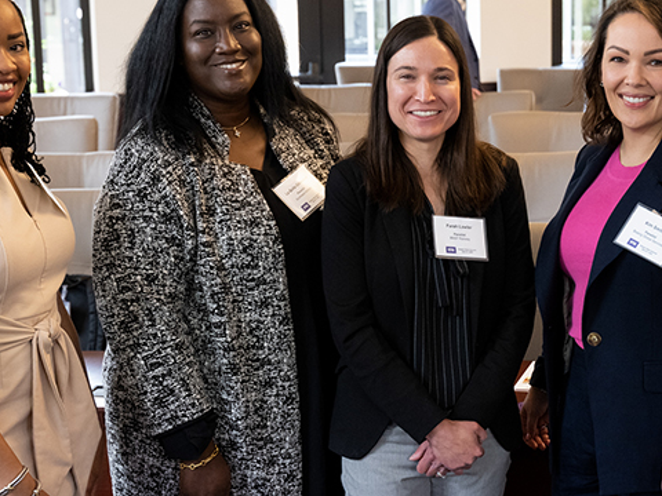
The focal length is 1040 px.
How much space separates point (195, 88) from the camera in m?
1.99

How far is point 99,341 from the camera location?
3251 millimetres

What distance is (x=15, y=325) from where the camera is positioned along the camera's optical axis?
5.60ft

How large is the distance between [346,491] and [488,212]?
1.86 ft

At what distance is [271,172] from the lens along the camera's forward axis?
2011mm

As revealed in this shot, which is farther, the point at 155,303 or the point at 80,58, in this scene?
the point at 80,58

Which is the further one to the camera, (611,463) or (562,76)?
(562,76)

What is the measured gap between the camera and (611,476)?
167 centimetres

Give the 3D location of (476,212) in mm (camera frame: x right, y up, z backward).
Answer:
(259, 63, -1841)

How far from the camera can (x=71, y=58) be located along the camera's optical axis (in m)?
10.5

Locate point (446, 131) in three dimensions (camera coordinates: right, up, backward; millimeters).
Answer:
(210, 212, -1887)

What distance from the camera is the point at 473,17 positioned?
10.0 metres

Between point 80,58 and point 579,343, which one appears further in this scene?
point 80,58

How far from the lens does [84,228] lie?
3659mm

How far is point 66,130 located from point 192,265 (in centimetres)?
414

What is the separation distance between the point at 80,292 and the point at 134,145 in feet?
5.28

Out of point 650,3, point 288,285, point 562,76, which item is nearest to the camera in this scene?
point 650,3

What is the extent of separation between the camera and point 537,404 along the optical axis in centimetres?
201

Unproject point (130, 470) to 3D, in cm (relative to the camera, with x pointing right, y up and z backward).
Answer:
(-37, -41, -198)

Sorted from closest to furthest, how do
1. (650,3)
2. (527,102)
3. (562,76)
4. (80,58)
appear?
(650,3) → (527,102) → (562,76) → (80,58)

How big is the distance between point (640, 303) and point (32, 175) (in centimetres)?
103

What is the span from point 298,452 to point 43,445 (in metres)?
0.48

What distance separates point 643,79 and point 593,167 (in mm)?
205
